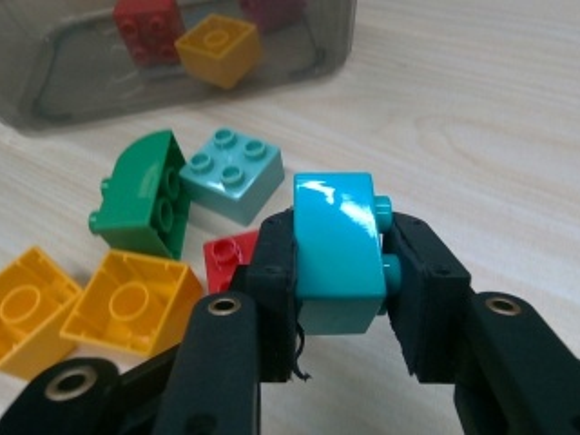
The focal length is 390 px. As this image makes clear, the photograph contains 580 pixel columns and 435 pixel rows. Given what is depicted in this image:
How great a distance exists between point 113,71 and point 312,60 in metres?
0.10

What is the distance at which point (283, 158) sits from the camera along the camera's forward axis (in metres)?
0.19

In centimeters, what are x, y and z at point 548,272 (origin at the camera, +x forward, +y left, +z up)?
(14.3, -9.7, -2.1)

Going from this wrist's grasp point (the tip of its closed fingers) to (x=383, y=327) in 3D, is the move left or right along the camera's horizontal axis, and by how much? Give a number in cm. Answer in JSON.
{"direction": "right", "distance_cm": 1.9}

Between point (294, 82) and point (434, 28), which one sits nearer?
point (294, 82)

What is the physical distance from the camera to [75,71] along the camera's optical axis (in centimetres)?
18.8

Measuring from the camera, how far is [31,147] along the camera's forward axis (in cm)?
21.4

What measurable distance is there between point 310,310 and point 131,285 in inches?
2.84

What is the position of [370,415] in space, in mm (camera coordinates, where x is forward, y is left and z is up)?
(122, -26, -62)

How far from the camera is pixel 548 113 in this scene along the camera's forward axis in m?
0.19

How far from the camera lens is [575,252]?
14.6 centimetres

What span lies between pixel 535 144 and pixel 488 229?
5.8 centimetres

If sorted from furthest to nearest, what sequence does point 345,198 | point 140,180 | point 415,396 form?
1. point 140,180
2. point 415,396
3. point 345,198

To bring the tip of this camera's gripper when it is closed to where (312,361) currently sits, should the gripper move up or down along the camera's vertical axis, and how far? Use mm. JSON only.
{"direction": "down", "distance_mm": 41}

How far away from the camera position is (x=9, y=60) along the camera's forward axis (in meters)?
0.18

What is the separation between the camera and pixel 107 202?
0.14m

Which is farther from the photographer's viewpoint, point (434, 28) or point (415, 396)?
point (434, 28)

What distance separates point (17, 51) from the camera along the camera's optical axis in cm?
17.5

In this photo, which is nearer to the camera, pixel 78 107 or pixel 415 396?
pixel 415 396

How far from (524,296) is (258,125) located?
144 mm

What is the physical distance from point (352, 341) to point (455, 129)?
11.9 centimetres

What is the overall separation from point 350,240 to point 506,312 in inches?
1.44

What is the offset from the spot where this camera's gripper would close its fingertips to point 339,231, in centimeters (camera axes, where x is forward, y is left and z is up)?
(-1.9, 0.2, 0.5)

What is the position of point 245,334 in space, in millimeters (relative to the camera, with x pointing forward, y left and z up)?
(62, 7, -18)

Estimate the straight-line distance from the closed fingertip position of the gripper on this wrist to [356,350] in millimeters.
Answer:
45

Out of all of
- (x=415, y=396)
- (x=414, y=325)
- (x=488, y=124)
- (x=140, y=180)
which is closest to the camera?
(x=414, y=325)

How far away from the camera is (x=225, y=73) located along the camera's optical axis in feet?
0.67
